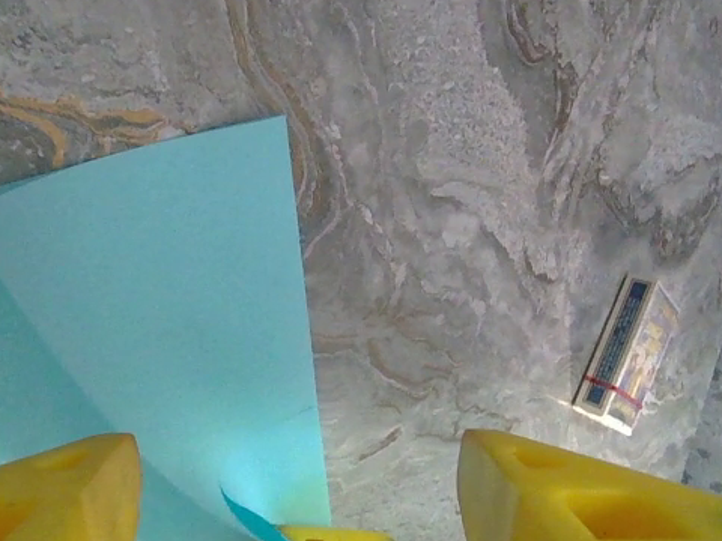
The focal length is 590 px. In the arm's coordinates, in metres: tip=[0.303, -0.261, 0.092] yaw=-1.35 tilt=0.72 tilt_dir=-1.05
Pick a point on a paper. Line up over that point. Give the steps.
Paper: pixel (122, 290)
Spot straight below the gripper: (101, 323)
Error right in the picture ≈ 0.007 m
Error up in the picture ≈ 0.008 m
Picture right, in the arm's axes = (cos(yaw), sin(yaw)) = (cos(-1.35), sin(-1.35)) = (0.219, -0.976)
Picture up, in the arm's axes = (-sin(yaw), cos(yaw)) = (0.976, 0.219)
Move = error right × picture right + error up × picture up = 0.007 × (0.219, -0.976) + 0.008 × (0.976, 0.219) = (0.009, -0.005) m
Goal = tip + move = (0.303, -0.261) + (0.009, -0.005) = (0.312, -0.266) m
Distance to move = √(0.009² + (-0.005)²) = 0.010 m
Lined up to begin with (within 0.02 m)? 0.010 < 0.02, so yes
